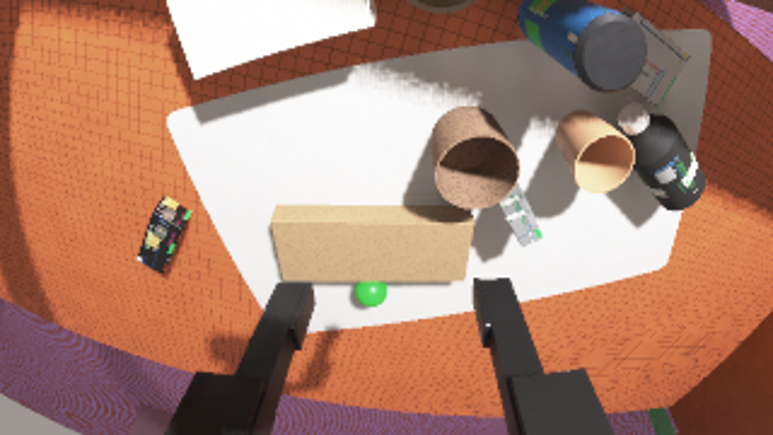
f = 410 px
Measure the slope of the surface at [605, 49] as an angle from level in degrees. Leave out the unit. 0
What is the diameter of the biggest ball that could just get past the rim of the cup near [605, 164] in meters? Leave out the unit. 0.059
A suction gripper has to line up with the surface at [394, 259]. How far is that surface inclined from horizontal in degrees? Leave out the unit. 0
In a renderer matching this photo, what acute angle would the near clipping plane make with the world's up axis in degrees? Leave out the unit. 53
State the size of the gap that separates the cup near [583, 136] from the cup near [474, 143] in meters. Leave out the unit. 0.051
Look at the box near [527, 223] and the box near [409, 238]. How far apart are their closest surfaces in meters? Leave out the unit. 0.033
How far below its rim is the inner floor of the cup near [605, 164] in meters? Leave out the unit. 0.065
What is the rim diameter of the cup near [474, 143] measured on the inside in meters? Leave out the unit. 0.070
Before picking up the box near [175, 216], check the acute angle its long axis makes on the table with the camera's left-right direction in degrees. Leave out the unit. 54
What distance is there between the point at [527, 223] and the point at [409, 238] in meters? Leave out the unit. 0.123
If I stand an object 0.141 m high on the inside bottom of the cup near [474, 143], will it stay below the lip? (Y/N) N
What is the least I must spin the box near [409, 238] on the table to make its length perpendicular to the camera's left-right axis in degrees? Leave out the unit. 90
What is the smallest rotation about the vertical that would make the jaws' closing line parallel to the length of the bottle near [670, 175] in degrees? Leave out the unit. 42
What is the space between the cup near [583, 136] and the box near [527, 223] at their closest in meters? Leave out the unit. 0.049
